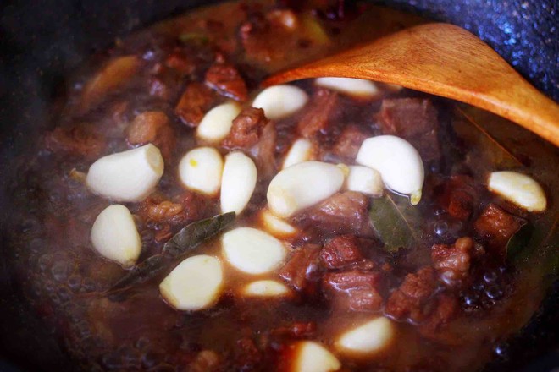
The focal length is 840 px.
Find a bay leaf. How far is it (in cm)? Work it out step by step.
Pixel: (170, 253)
Edge pixels: (107, 295), (233, 212)
Apparent size = √((233 - 107)² + (295 - 212)²) = 151 px
True size ≈ 5.2 cm
Distance from the camera = focal length · true size / apparent size = 840 · 5.2 / 151 = 28.9 cm
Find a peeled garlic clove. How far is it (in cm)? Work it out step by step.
Pixel: (126, 173)
Edge pixels: (87, 185), (163, 163)
Apparent size = √((163 - 87)² + (185 - 163)²) = 79 px
True size ≈ 2.8 cm
Distance from the camera = focal length · true size / apparent size = 840 · 2.8 / 79 = 29.8 cm
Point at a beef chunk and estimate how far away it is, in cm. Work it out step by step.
Pixel: (340, 215)
Edge pixels: (294, 217), (368, 215)
Apparent size = √((368 - 294)² + (217 - 215)²) = 74 px
True size ≈ 2.6 cm
Distance from the camera = focal length · true size / apparent size = 840 · 2.6 / 74 = 29.5 cm
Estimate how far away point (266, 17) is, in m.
0.37
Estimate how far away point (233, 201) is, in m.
0.30
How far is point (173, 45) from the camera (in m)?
0.36
